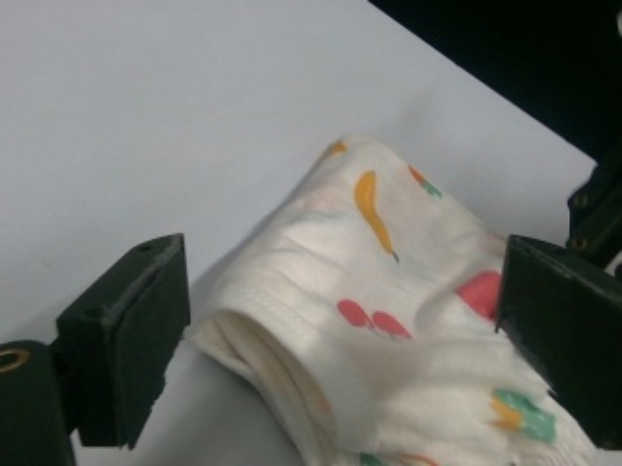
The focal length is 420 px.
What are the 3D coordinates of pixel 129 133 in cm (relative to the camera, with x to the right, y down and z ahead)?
(-7.5, -4.1, 17.3)

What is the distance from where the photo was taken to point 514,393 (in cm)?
12.7

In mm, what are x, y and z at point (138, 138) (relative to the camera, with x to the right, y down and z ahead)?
(-71, -39, 172)

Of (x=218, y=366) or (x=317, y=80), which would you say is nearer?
(x=218, y=366)

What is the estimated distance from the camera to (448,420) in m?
0.12

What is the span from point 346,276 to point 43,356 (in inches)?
3.94

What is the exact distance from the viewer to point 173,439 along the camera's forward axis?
0.364 ft

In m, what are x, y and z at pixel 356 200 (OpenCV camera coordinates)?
(0.019, -0.013, 0.174)

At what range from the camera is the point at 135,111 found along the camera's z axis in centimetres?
18.2

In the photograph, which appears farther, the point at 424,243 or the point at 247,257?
the point at 424,243

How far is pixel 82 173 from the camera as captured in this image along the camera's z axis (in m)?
0.15

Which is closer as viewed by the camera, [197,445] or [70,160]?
[197,445]

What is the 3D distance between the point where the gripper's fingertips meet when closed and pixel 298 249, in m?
0.03

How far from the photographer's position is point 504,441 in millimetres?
122

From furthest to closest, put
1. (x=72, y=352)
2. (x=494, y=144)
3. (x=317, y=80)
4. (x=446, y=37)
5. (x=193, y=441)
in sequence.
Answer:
(x=446, y=37) → (x=494, y=144) → (x=317, y=80) → (x=193, y=441) → (x=72, y=352)

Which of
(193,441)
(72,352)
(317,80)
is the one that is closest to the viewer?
(72,352)

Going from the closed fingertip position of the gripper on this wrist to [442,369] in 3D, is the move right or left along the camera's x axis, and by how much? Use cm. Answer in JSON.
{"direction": "right", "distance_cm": 2.9}

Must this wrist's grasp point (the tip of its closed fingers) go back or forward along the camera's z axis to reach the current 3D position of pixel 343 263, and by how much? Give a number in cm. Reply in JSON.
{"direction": "forward", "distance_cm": 3.6}

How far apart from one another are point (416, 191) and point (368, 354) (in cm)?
11.4

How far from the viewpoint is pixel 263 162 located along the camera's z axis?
19.5cm

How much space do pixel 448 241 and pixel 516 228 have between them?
7.1 cm

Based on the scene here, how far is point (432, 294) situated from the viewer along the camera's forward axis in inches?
6.79

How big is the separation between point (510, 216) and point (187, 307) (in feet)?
0.72

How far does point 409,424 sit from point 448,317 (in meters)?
0.05

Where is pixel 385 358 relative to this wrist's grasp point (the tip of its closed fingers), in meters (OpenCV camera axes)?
(0.013, 0.030, 0.009)

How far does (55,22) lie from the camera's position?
0.651 feet

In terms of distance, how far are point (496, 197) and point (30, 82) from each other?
0.837 feet
